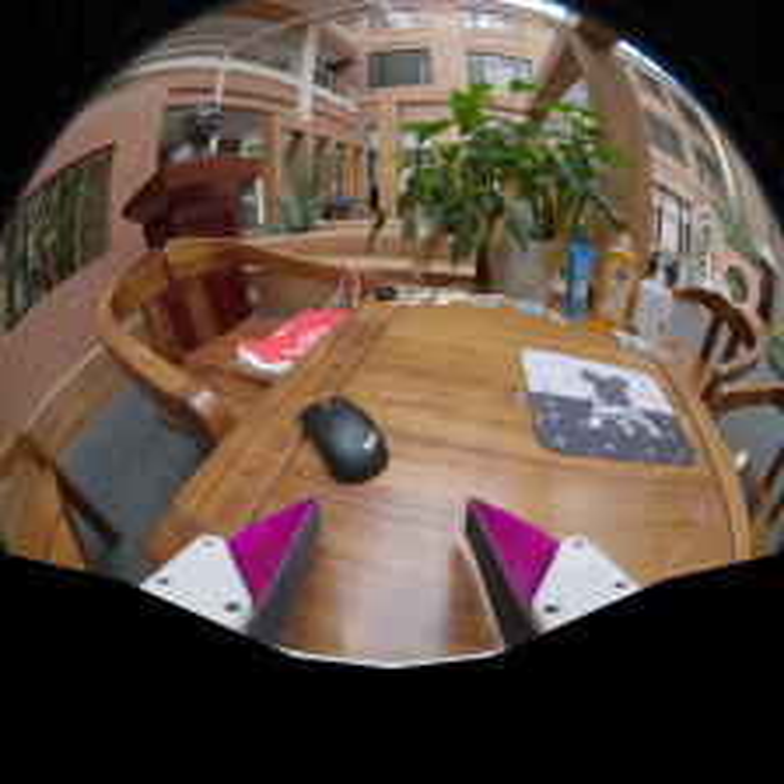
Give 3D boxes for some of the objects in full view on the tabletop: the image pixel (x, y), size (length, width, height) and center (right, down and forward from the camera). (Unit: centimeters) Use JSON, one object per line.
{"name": "black computer mouse", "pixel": [351, 446], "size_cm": [8.6, 5.1, 2.6], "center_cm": [-4.3, 4.2, 26.3]}

